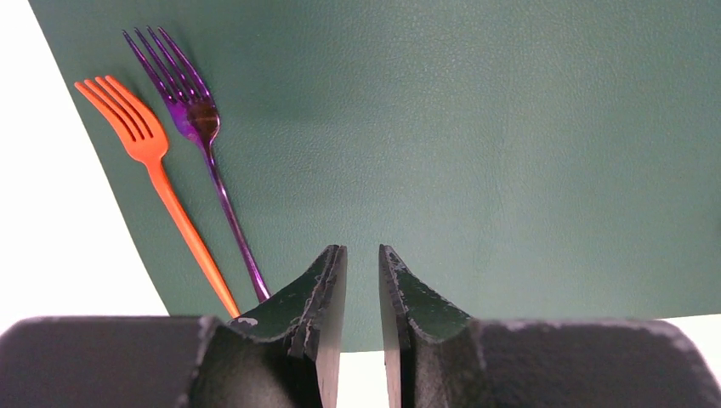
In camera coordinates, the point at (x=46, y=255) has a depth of nineteen centimetres.
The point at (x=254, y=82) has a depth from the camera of fifteen centimetres.
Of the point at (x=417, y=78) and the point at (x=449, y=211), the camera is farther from the point at (x=449, y=211).
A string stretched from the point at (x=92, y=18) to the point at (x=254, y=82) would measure six centimetres.
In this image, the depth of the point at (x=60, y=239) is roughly eighteen centimetres.
